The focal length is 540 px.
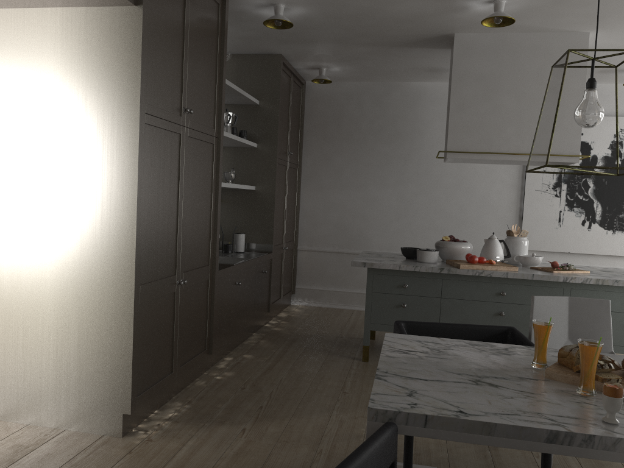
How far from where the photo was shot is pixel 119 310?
2.44 metres

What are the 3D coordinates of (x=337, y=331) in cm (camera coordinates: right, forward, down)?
(22, 471, 85)

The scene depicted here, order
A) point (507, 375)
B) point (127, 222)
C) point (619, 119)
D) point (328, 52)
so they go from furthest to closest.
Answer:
point (619, 119) > point (328, 52) > point (127, 222) > point (507, 375)

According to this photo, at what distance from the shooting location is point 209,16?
314 centimetres

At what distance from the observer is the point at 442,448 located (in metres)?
2.54

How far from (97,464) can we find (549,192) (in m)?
4.61

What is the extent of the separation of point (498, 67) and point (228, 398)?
9.43 ft

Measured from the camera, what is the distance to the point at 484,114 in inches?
152

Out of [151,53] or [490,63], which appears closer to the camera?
[151,53]

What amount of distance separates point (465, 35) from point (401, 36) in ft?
1.51

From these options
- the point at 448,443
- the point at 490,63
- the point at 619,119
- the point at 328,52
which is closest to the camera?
the point at 448,443

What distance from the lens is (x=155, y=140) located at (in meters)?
2.59

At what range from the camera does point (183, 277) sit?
9.79ft

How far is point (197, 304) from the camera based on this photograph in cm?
323

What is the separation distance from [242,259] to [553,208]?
3096 millimetres

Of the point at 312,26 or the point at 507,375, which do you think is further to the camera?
the point at 312,26

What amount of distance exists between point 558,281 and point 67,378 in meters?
2.98

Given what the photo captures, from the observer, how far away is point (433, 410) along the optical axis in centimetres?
146

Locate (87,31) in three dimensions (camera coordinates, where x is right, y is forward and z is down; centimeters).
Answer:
(-100, 240, -90)

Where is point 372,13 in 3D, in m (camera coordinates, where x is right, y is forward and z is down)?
(0.40, 3.56, -1.45)

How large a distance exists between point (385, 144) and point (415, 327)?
3.37 metres

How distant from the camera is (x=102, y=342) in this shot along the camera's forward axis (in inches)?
97.2

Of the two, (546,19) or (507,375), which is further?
(546,19)
